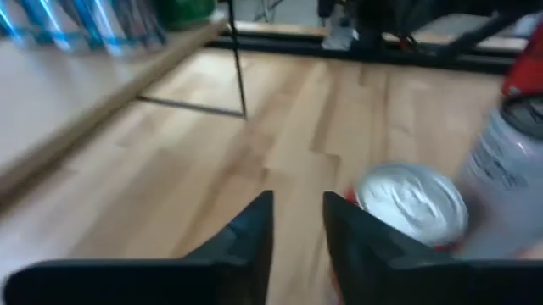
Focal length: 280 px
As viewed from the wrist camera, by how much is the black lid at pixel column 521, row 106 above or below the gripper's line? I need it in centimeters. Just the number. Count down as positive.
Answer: -3
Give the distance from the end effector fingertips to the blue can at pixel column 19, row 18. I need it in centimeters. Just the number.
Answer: 31
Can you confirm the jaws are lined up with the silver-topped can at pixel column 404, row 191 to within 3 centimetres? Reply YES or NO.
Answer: NO
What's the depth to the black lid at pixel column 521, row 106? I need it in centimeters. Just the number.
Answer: 14
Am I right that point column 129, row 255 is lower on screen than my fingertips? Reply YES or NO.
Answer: YES
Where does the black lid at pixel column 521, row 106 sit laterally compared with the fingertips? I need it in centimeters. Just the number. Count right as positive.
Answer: 12
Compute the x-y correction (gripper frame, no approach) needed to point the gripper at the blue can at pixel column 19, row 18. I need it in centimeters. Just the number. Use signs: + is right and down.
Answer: (-24, -9)
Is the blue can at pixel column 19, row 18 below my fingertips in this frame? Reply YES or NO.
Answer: NO
